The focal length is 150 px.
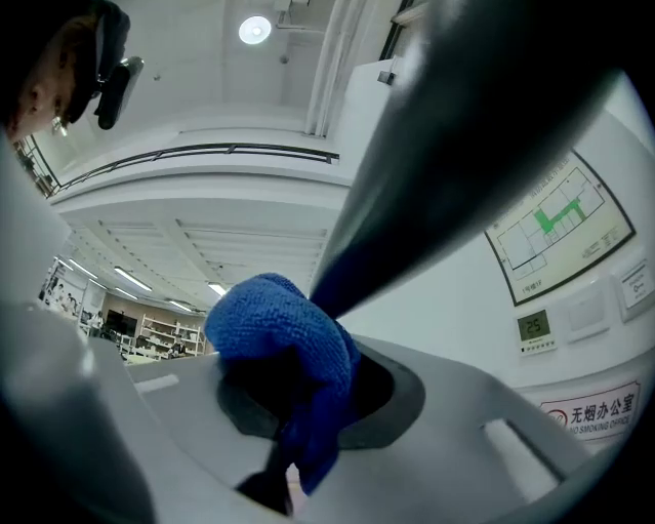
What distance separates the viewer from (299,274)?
264.1 cm

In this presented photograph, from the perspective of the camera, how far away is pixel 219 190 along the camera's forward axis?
95.9cm

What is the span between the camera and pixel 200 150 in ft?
4.878

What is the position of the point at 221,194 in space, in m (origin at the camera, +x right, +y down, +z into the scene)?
(-0.769, -0.490, 0.947)

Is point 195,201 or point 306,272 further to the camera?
point 306,272

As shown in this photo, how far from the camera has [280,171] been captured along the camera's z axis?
107.7 centimetres

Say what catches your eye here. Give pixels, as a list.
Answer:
- sign (600, 414)

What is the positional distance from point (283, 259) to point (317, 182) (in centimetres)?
131.2

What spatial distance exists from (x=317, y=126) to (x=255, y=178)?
2168 mm

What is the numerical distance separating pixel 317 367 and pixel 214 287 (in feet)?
9.016

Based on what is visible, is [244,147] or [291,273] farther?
[291,273]

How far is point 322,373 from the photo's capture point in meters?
0.064

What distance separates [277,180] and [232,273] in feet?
6.824

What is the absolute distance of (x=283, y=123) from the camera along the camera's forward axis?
2.286 meters

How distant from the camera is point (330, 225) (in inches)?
49.07

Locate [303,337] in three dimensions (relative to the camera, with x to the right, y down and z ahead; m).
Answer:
(-0.011, 0.034, 0.065)

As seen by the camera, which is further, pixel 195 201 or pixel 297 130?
pixel 297 130

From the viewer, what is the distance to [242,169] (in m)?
1.022
